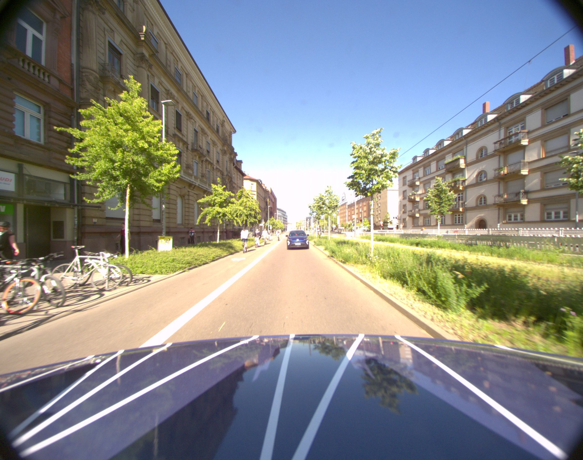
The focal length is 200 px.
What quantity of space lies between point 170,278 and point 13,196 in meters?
7.13

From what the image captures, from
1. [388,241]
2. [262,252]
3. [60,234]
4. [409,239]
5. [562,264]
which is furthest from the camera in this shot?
[388,241]

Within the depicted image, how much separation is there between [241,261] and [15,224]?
8.98 metres

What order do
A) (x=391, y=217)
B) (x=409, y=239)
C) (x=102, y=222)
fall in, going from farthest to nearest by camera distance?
(x=391, y=217), (x=409, y=239), (x=102, y=222)

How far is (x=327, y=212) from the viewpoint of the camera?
18158 millimetres

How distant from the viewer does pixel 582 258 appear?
980cm

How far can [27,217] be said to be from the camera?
8.99 m

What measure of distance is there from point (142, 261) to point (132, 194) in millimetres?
3163

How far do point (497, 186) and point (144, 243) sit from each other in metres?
37.6

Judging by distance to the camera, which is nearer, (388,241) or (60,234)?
(60,234)

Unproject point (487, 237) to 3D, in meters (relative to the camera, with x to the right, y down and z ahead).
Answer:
(13.81, 0.40, 14.54)

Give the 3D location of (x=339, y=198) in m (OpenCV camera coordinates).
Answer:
(4.03, -2.97, 17.83)

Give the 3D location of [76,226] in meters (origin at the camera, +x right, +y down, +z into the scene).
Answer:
(-10.95, -0.27, 10.38)

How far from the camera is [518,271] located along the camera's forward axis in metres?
7.40

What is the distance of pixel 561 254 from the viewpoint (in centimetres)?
1057

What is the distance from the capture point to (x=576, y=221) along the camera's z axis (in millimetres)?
17773

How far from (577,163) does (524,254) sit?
173 inches

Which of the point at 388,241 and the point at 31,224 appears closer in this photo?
the point at 31,224

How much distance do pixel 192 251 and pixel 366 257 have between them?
29.3 feet

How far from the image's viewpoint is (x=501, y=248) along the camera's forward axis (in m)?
13.6

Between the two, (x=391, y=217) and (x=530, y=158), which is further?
(x=391, y=217)

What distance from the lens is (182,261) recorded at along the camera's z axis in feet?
29.1

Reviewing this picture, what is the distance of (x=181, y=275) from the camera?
792cm
